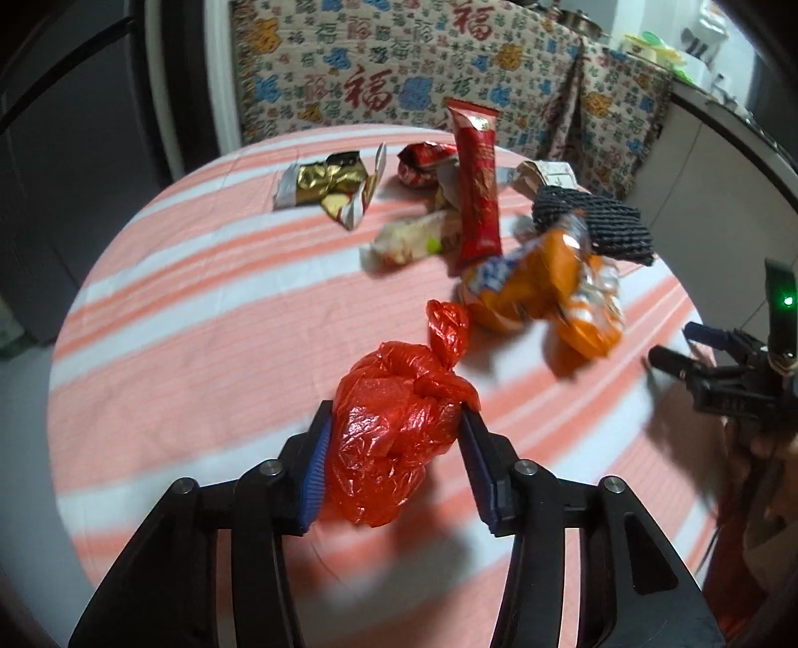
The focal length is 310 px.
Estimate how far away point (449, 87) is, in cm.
57.7
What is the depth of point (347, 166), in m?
0.241
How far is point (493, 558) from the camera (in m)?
0.101
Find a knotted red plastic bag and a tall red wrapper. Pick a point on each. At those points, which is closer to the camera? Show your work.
Knotted red plastic bag: pixel (397, 404), depth: about 10.7 cm
Tall red wrapper: pixel (475, 122), depth: about 16.7 cm
Compare the depths: 10.7 < 16.7
Closer to the camera: knotted red plastic bag
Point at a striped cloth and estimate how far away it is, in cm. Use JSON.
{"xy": [225, 313], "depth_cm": 16.8}
